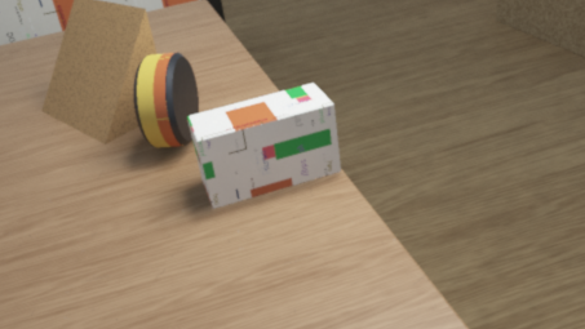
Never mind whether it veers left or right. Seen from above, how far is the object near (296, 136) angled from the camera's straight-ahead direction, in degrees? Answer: Around 76 deg
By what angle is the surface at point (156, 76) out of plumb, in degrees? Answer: Around 55 deg
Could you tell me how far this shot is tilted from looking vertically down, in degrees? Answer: Around 57 deg
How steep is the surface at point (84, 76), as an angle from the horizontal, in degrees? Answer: Around 54 deg
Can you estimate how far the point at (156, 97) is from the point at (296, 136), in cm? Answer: Around 12.9 centimetres
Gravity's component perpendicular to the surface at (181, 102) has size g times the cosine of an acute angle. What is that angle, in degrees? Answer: Around 90 deg
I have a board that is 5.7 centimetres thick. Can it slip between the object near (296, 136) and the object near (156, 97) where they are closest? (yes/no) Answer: No
